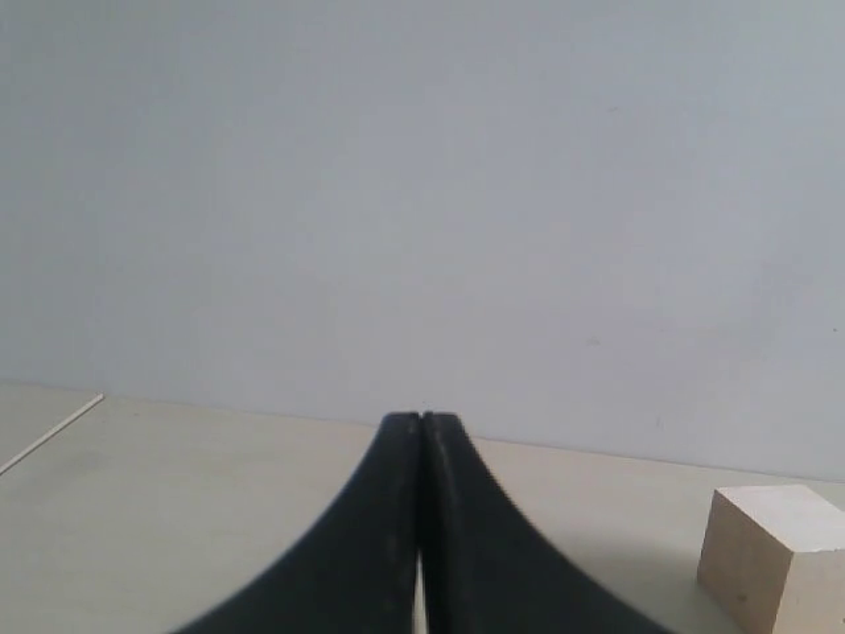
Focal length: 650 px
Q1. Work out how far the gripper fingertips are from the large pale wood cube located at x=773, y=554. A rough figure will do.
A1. 417 mm.

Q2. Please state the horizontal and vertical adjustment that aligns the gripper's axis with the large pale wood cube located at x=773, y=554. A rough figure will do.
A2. 232 mm to the right, 246 mm down.

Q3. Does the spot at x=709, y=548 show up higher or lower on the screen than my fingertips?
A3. Lower.

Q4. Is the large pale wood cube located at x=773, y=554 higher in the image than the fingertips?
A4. No.

